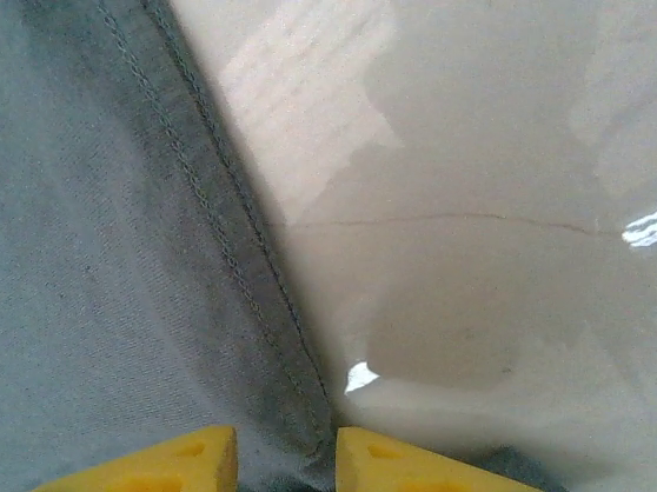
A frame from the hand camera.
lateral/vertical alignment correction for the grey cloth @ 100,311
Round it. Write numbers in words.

left by five centimetres, then up by one centimetre

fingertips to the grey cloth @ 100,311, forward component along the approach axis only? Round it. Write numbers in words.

three centimetres

